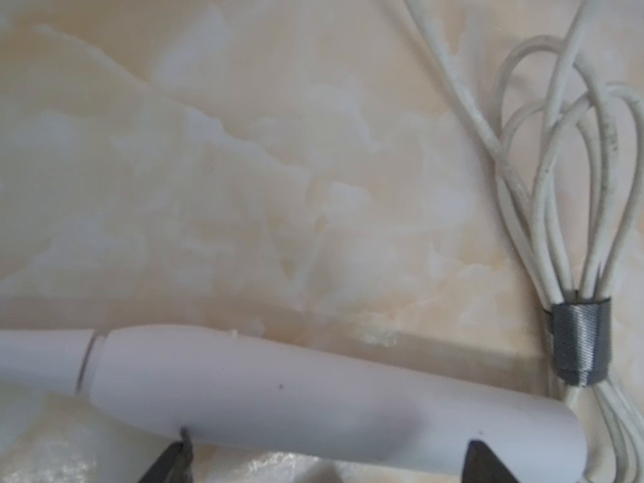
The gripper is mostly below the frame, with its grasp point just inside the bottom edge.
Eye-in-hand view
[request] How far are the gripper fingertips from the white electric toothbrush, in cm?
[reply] roughly 2.3 cm
